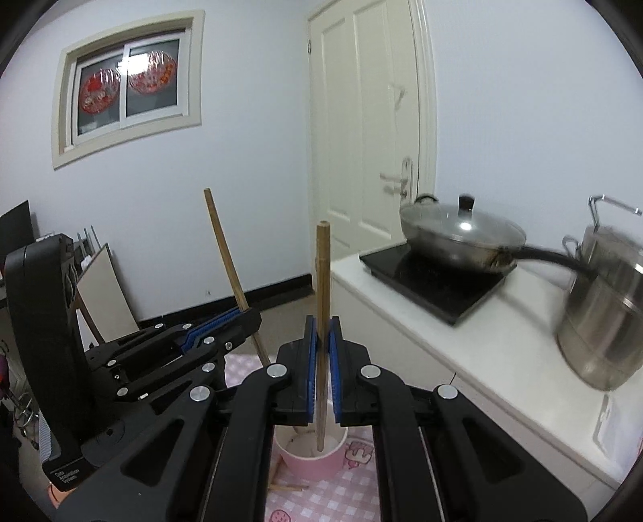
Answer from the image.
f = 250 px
Q: Hey, which is nearer the camera, pixel (430,412) or pixel (264,143)?
A: Pixel (430,412)
Q: Am I right that pixel (127,169) is closer to the camera than pixel (277,83), or not? Answer yes or no.
A: Yes
Q: need distance pixel (277,83) to pixel (269,346)
(in centimeters)
A: 163 cm
Q: distance from camera to pixel (269,346)? (in centimeters)
A: 138 cm
Q: I'm wondering how far pixel (197,284) is from pixel (127,169). (in centimeters)
A: 89 cm
Q: If I drew a straight line from pixel (264,143) to pixel (368,403), how long would it be? (in centimeters)
A: 158 cm
